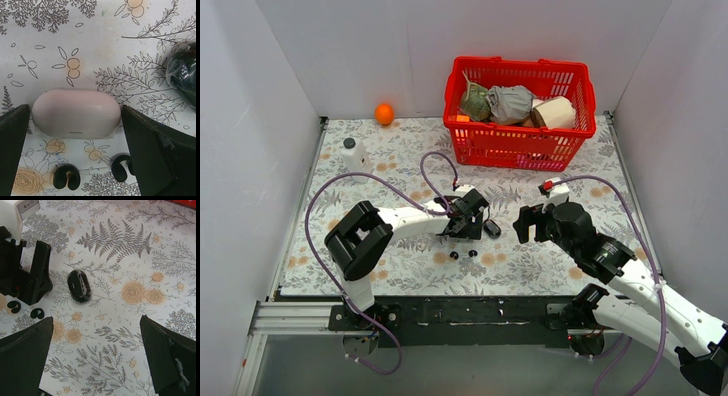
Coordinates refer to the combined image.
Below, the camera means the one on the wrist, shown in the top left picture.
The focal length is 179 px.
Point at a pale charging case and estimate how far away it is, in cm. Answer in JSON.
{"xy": [76, 107], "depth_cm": 12.6}
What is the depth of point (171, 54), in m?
0.134
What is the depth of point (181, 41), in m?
0.131
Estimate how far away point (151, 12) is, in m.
0.123
